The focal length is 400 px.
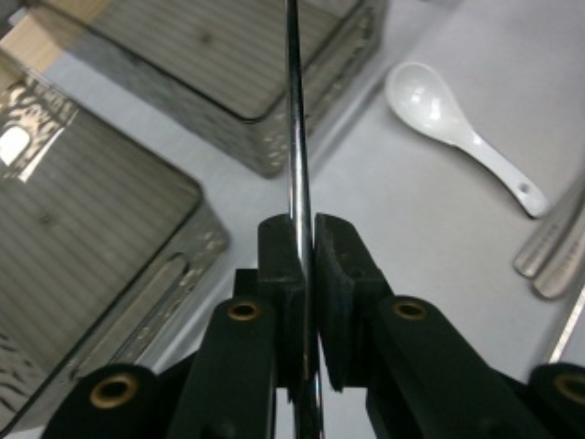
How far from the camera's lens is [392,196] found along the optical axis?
0.276 meters

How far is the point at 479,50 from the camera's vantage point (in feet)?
1.011

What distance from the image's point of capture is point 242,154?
0.897 ft

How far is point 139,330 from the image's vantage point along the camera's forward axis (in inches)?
8.85

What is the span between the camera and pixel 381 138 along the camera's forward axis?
0.955ft

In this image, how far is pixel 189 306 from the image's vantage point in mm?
261

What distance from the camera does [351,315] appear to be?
0.076 meters

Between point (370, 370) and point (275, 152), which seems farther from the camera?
point (275, 152)

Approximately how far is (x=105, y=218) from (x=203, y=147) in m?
0.091

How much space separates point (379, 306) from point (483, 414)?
25 millimetres

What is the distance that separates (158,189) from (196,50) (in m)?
0.128

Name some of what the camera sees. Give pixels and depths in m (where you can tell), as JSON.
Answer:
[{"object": "white spoon", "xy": [461, 138], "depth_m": 0.279}, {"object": "thin metal rod", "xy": [291, 110]}]

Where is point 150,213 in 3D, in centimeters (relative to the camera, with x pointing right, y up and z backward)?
(-10.4, 0.5, -28.5)

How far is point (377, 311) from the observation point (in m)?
0.071

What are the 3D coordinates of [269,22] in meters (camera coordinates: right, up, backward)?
(-0.020, 0.166, -0.333)

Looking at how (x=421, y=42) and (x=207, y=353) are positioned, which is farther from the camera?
(x=421, y=42)

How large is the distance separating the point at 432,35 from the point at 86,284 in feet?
1.054

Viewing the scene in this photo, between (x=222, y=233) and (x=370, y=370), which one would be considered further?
(x=222, y=233)
